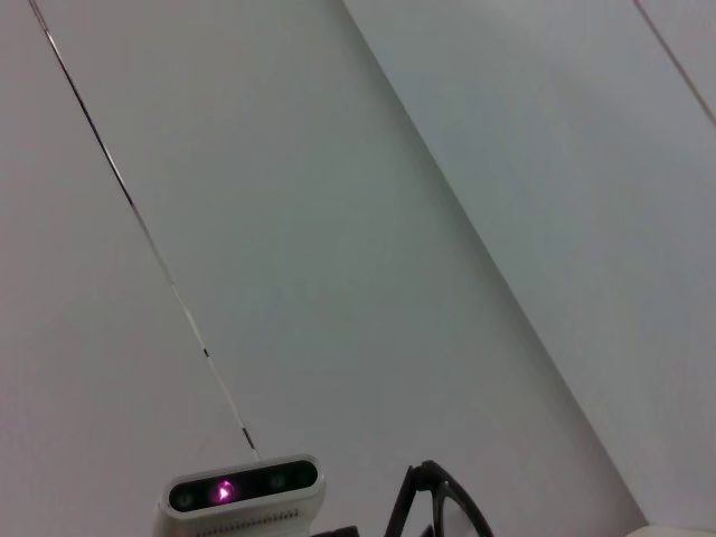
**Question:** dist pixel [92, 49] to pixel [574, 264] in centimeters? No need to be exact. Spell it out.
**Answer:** fifty-seven centimetres

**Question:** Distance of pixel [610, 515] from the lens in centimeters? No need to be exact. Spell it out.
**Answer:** seventy-seven centimetres

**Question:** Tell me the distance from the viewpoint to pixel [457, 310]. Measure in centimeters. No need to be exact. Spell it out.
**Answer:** seventy-nine centimetres

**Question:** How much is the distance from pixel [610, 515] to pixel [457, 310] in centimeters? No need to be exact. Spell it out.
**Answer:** twenty-eight centimetres

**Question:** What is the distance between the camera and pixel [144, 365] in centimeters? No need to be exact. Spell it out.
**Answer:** sixty-nine centimetres

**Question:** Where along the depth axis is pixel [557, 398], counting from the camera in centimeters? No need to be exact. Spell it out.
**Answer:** seventy-nine centimetres

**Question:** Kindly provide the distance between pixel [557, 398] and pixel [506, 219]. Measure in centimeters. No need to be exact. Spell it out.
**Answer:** twenty-two centimetres

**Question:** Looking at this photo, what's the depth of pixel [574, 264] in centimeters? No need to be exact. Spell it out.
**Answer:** sixty-nine centimetres

